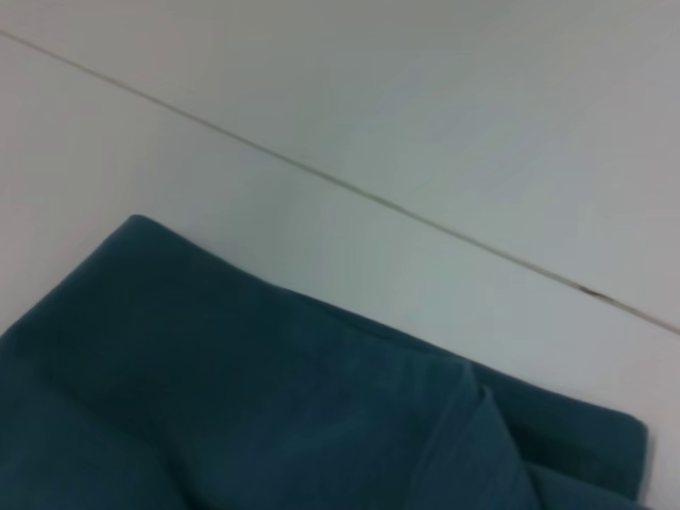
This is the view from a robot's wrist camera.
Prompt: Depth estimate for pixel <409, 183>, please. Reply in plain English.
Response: The camera sees pixel <409, 183> at a depth of 35.1 centimetres.

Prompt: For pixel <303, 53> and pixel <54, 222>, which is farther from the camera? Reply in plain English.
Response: Out of pixel <303, 53> and pixel <54, 222>, the one further from the camera is pixel <303, 53>.

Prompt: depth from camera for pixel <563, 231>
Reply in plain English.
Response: Judging by eye, pixel <563, 231> is 33.7 centimetres from the camera.

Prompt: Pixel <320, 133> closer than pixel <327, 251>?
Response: no

